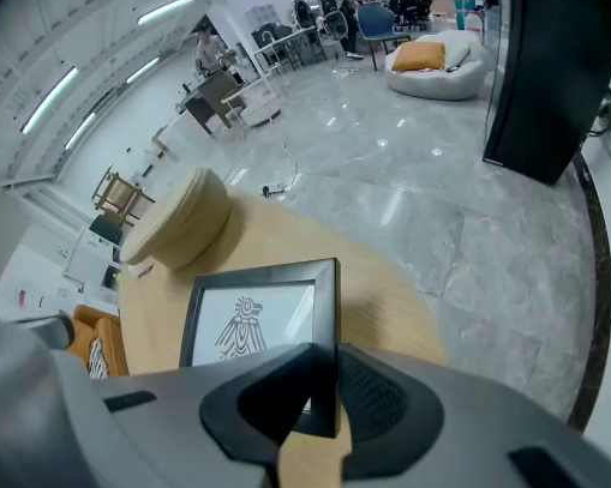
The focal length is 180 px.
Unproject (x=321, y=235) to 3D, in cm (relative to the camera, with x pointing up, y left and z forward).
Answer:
(1.0, -1.8, 21.2)

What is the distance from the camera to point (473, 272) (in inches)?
17.80

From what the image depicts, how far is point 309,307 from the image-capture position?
0.12 meters

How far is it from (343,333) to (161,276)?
41.0 centimetres

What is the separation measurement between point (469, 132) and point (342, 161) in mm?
776

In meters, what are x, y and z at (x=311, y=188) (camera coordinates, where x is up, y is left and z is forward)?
(0.299, -0.030, 0.962)

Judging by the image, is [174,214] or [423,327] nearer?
[423,327]

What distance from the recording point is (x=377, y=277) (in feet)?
0.53

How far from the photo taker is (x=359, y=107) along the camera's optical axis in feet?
4.01

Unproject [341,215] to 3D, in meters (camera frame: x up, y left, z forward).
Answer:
(0.130, -0.160, 0.794)

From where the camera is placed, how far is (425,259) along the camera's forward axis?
55.0 cm

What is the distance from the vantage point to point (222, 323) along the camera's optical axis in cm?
13.8

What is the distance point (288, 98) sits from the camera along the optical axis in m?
2.03

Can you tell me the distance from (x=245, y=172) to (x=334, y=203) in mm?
938

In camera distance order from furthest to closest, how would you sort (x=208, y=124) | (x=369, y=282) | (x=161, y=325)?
1. (x=208, y=124)
2. (x=161, y=325)
3. (x=369, y=282)

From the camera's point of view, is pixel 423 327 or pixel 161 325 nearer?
pixel 423 327

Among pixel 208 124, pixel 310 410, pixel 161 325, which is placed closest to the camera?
pixel 310 410

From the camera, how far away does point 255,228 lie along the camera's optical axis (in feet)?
0.90

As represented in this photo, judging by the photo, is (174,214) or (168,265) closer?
(174,214)

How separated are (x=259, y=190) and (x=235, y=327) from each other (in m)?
1.15

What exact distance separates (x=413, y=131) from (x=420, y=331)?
1.18 metres

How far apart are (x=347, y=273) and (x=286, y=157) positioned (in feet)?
4.14

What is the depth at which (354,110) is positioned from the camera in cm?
121.9
